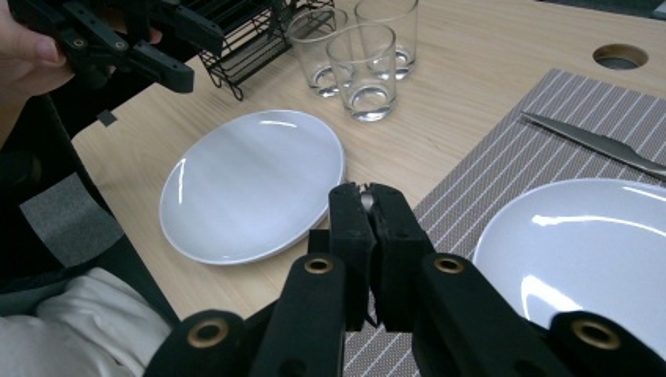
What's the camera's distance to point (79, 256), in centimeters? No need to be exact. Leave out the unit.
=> 123
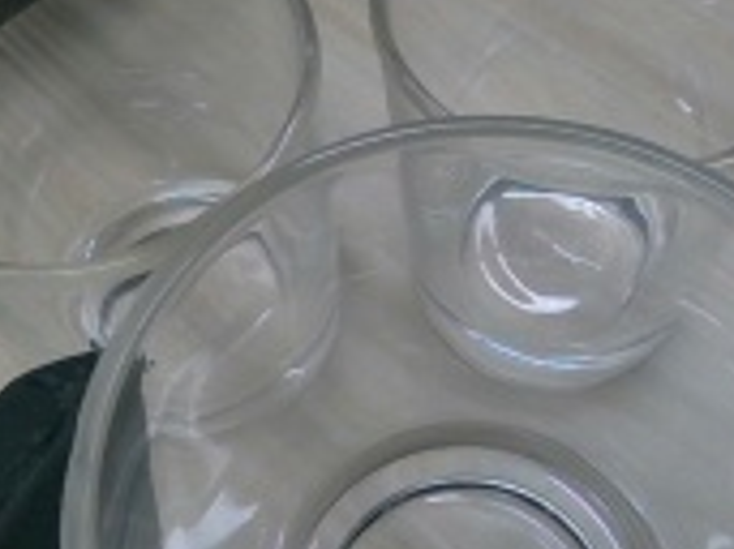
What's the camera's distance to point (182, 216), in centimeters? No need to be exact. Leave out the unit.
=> 23
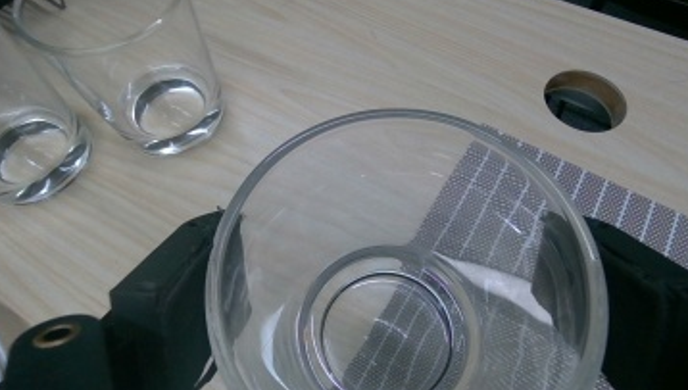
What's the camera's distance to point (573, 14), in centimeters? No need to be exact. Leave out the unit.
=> 30
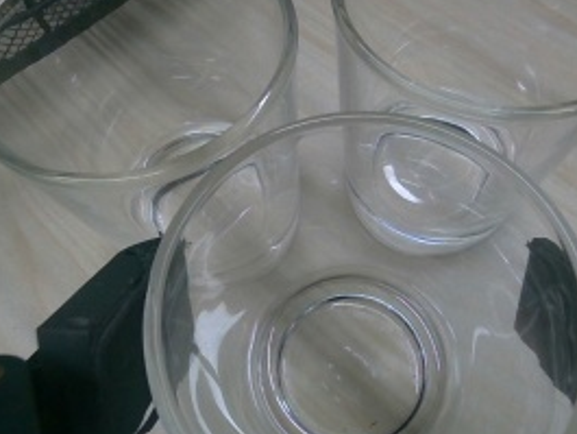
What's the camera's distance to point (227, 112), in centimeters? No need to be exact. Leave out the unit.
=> 20
